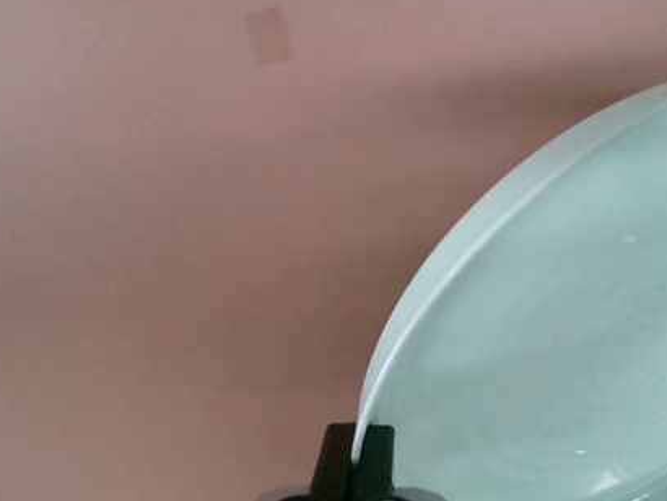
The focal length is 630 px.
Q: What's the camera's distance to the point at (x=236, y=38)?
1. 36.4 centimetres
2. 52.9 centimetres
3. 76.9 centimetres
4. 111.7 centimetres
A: 1
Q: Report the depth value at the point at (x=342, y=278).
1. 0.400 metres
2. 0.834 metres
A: 1
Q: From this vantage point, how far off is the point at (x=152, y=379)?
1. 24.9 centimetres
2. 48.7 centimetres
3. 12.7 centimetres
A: 2
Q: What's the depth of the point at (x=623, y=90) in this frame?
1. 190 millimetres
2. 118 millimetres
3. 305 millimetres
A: 3
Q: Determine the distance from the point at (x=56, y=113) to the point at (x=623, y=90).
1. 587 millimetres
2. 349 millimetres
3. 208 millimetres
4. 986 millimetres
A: 2
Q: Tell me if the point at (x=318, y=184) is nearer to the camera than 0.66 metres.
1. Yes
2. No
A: 1
